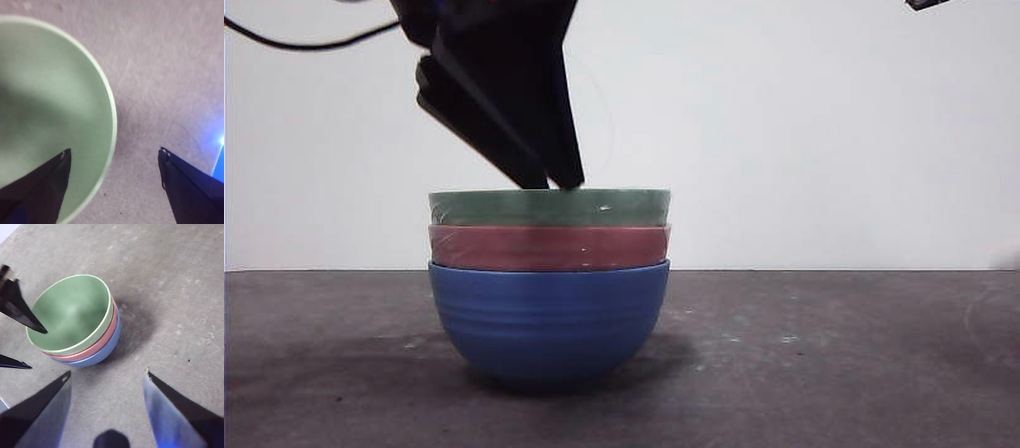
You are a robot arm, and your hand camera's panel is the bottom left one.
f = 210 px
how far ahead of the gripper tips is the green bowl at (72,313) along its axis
about 282 mm
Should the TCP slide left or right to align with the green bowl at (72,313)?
left
